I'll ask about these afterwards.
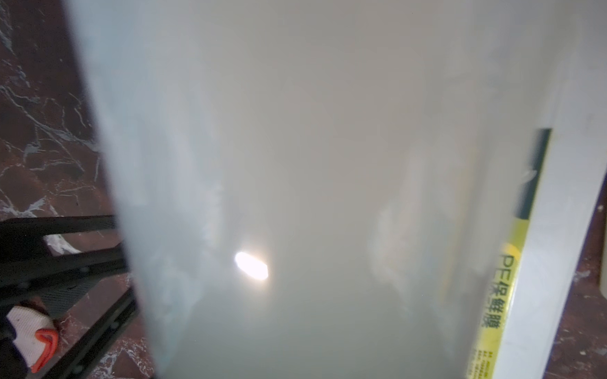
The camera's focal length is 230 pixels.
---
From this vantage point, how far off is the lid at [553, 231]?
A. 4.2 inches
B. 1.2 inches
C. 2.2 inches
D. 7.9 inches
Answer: A.
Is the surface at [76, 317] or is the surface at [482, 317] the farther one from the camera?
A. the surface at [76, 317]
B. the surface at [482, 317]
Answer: A.
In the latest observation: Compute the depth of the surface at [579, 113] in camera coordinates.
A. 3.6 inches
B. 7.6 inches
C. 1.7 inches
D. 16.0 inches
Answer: A.
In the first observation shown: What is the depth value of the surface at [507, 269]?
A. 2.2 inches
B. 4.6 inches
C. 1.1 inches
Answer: B.
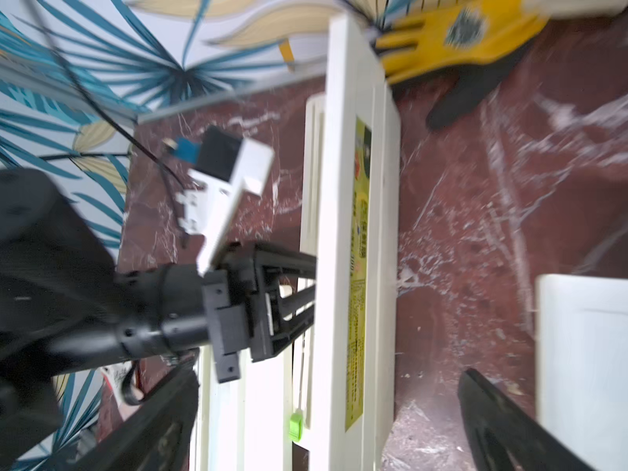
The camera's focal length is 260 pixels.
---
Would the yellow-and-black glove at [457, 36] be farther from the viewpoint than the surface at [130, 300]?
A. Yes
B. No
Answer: A.
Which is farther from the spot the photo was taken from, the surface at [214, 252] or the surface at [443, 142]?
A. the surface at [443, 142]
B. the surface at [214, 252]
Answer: A.
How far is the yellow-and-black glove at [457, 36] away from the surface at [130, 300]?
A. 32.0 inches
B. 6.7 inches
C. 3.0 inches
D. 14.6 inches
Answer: D.
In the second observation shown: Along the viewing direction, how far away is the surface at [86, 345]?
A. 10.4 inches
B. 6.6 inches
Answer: B.
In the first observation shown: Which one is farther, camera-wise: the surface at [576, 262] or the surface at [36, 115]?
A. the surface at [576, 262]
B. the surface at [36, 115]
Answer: B.
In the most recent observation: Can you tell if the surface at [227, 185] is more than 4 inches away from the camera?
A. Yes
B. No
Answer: A.
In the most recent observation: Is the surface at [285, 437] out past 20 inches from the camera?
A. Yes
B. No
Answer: B.
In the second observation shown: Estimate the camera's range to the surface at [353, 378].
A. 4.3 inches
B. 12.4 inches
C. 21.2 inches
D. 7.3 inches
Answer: D.
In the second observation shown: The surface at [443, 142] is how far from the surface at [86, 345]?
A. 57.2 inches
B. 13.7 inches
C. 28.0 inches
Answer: B.
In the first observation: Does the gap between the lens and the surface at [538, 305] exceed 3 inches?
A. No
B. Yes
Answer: B.
